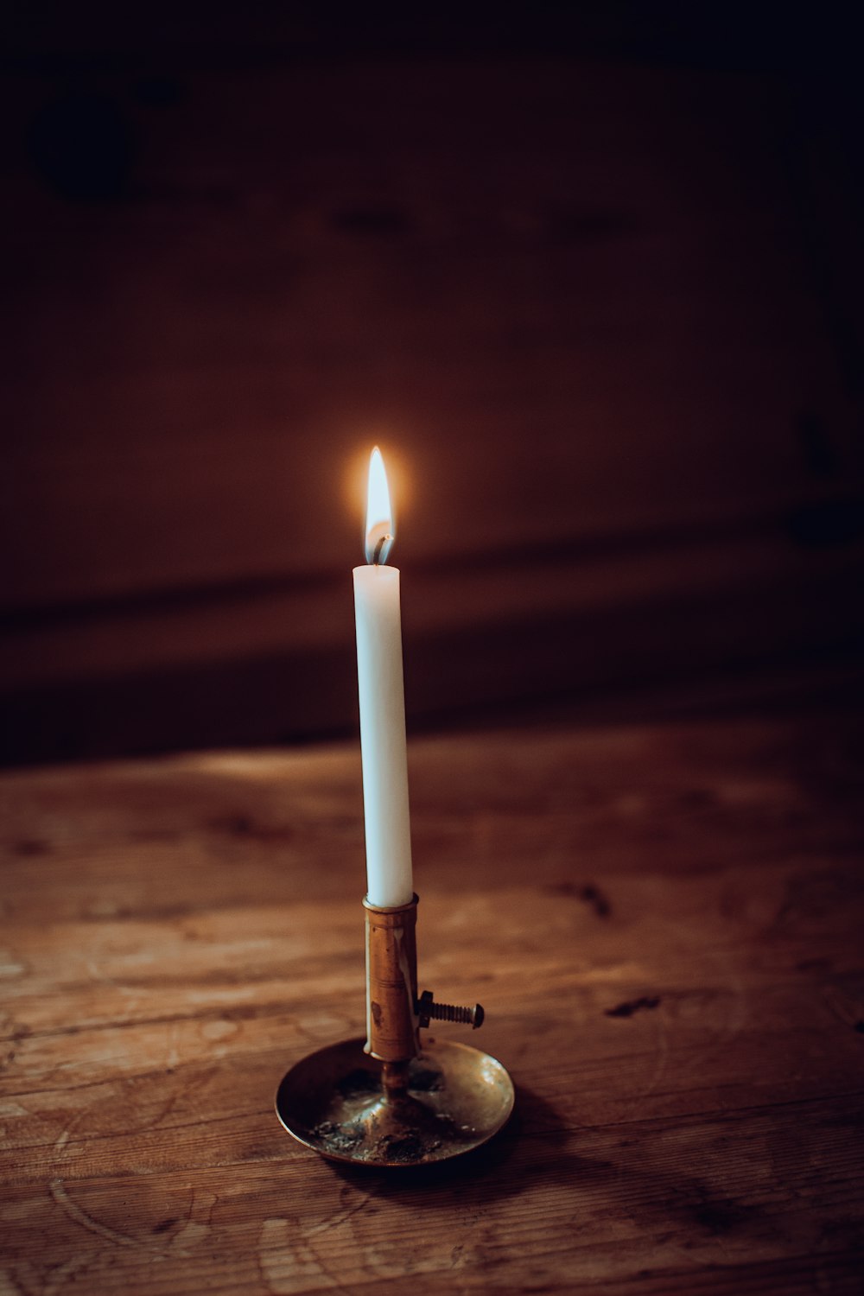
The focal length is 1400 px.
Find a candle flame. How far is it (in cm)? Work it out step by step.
Position in the image: (378, 512)
Edge pixels: (376, 446), (380, 562)
Apparent size = sqrt((380 - 376)^2 + (562 - 446)^2) = 116 px
Physical size ≈ 5.0 cm
Distance = focal length * physical size / apparent size = 1400 * 5.0 / 116 = 60.3 cm
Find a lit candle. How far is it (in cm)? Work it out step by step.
Position in the image: (381, 702)
Edge pixels: (373, 450), (389, 905)
Apparent size = sqrt((389 - 373)^2 + (905 - 450)^2) = 455 px
Physical size ≈ 19.2 cm
Distance = focal length * physical size / apparent size = 1400 * 19.2 / 455 = 59.1 cm
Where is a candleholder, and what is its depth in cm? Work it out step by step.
Position in the image: (396, 1070)
Edge pixels: (388, 1165), (414, 898)
Apparent size = sqrt((414 - 388)^2 + (1165 - 898)^2) = 268 px
Physical size ≈ 11.9 cm
Distance = focal length * physical size / apparent size = 1400 * 11.9 / 268 = 62.2 cm
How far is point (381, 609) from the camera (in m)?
0.57
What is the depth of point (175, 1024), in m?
0.72
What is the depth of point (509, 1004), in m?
0.73
